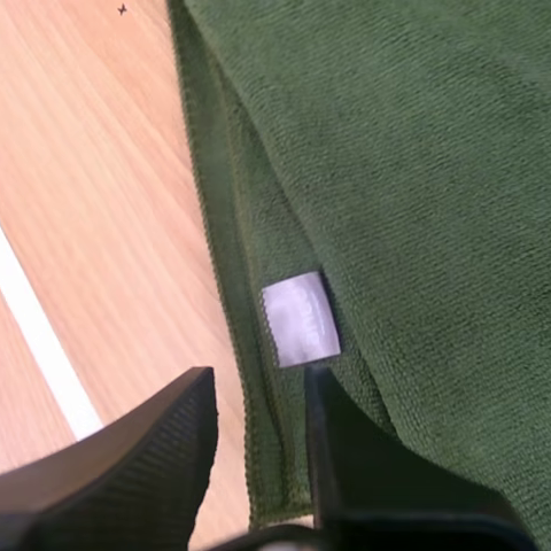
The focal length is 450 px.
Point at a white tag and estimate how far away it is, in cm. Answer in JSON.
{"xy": [300, 320], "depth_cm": 16.0}
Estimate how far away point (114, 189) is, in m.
0.19
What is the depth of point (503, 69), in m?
0.18
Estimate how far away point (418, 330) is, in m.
0.15
